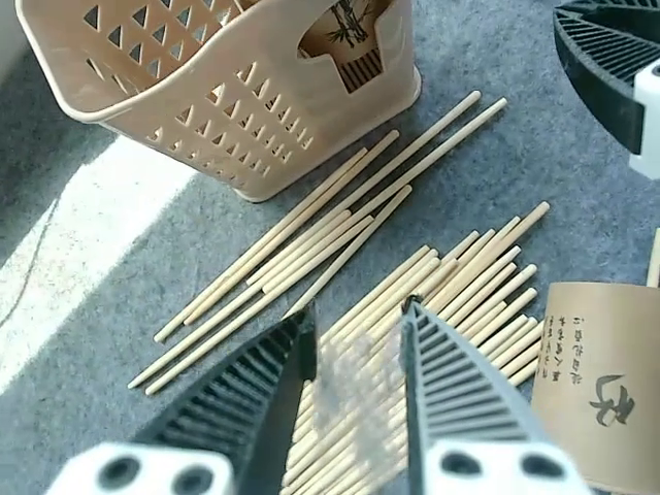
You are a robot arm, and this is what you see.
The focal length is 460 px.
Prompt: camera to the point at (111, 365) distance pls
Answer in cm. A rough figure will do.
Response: about 33 cm

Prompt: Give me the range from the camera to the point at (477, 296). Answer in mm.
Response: about 275 mm

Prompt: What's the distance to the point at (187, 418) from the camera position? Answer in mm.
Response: about 90 mm

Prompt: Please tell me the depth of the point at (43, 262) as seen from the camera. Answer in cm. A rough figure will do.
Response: about 35 cm

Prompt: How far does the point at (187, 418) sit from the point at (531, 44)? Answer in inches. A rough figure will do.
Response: about 12 in

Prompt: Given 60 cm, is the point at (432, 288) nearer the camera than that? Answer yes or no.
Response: yes

